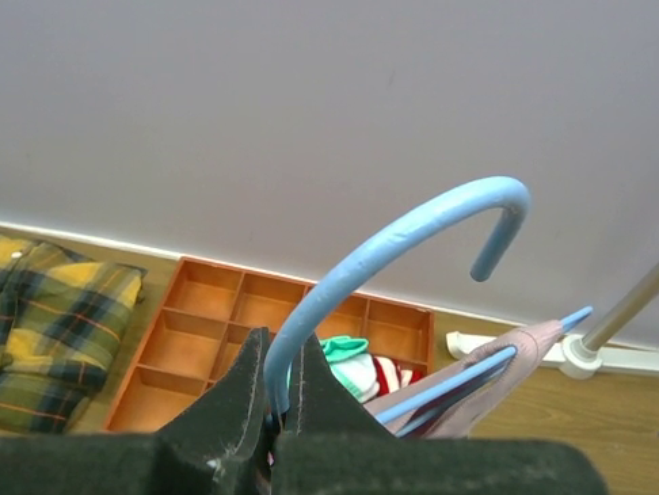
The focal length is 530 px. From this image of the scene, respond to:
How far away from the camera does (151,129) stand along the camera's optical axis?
24.78 inches

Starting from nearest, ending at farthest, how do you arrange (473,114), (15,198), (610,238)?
(473,114) < (610,238) < (15,198)

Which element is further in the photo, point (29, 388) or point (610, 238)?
point (610, 238)

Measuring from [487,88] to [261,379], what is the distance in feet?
1.674

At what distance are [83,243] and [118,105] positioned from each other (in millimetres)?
248

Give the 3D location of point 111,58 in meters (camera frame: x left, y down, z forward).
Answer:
(0.235, -0.203, 0.572)

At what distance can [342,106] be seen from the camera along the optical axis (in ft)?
1.903

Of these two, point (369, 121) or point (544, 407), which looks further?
point (544, 407)

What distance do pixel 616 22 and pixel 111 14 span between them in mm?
480

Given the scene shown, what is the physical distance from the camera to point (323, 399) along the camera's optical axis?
0.303 ft

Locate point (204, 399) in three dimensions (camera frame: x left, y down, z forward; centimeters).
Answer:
(2.2, 2.7, 9.3)

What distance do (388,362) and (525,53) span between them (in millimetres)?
360

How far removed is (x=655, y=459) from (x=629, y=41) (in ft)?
1.623

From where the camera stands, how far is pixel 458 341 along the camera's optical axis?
2.324 feet

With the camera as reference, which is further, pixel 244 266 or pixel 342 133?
pixel 244 266

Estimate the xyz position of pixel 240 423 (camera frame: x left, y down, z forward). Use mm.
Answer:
(14, 27, 81)

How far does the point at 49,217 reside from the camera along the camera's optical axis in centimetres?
75.8

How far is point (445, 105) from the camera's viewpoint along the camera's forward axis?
1.855 ft

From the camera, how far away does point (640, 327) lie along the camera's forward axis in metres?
0.764

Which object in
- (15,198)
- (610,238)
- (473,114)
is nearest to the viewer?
(473,114)

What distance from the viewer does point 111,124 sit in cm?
63.2

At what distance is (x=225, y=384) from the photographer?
10.0cm

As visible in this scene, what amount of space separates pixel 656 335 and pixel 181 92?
72.5 cm
